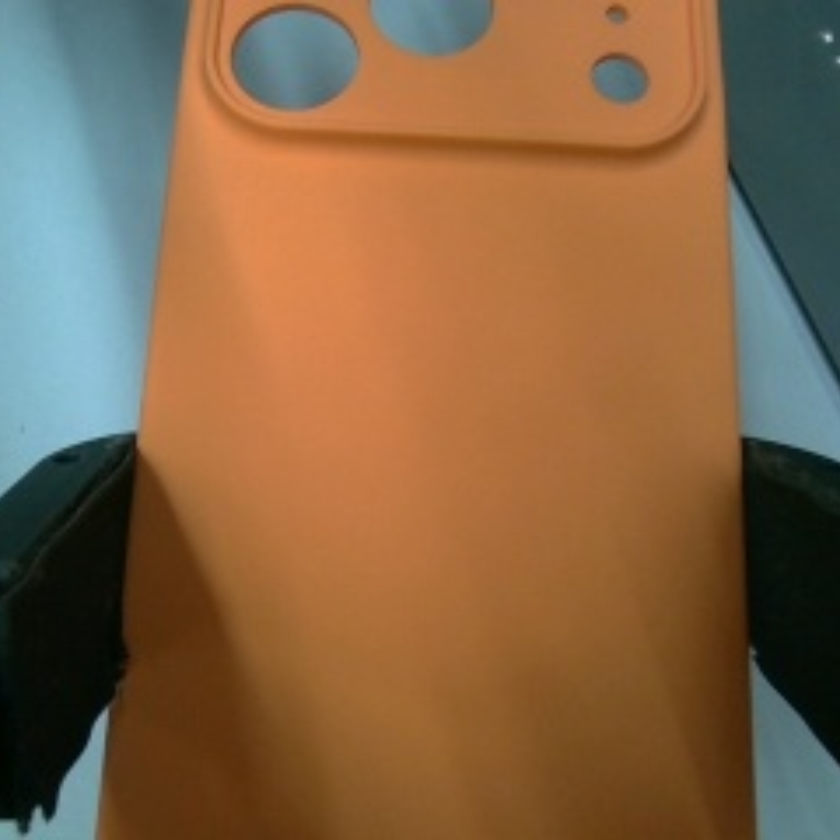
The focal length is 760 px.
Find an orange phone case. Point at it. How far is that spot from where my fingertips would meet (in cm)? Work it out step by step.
Where the fingertips would meet: pixel (416, 463), depth ≈ 11.2 cm
Orange phone case: pixel (435, 638), depth ≈ 7.8 cm
Forward = object depth - fingertip depth = 7.8 - 11.2 = -3.4 cm
Right of the fingertips ≈ -0.1 cm
Down from the fingertips ≈ 1.6 cm
Distance = √(forward² + right² + down²) = √((-3.4)² + (-0.1)² + 1.6²) = 3.8 cm
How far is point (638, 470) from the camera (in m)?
0.081
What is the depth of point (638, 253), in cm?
8.6
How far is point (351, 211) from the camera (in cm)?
8.7
